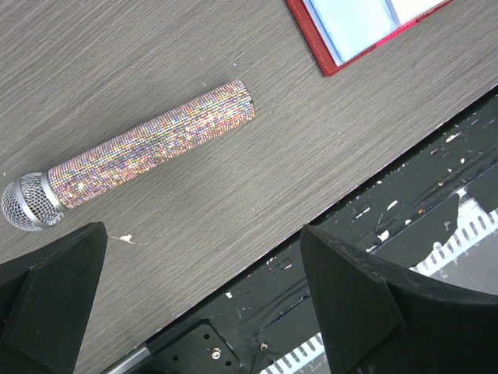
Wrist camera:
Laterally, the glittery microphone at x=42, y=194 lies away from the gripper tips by 5 inches left.
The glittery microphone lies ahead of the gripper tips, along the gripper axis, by 4 inches.
